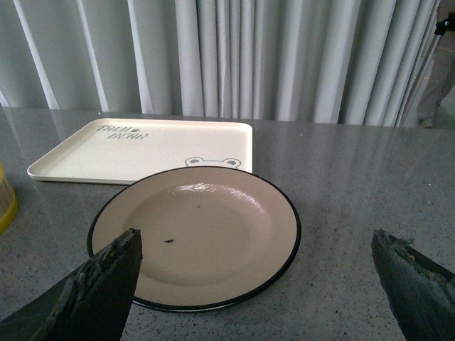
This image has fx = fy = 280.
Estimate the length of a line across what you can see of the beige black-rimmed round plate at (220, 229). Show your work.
Real size ≈ 21.0 cm
Opposite edges: (88, 248), (300, 229)
Size in the image = √((300 − 88)² + (248 − 229)²) = 213 px
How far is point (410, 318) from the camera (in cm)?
8.1
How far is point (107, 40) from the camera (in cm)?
67.3
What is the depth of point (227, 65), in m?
0.65
